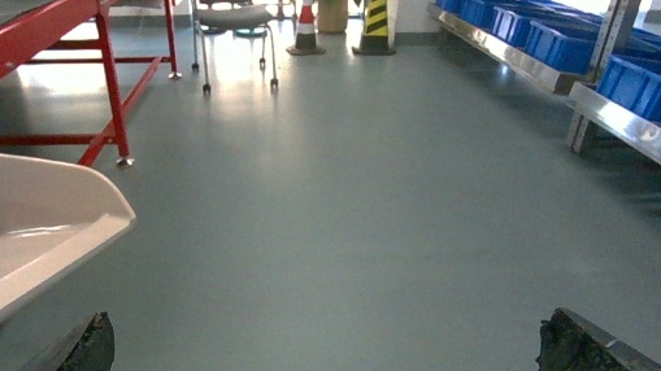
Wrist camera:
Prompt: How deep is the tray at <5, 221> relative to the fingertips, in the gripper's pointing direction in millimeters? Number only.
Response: 180

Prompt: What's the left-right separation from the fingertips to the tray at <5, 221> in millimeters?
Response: left 169

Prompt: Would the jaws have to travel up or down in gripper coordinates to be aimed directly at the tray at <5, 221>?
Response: down

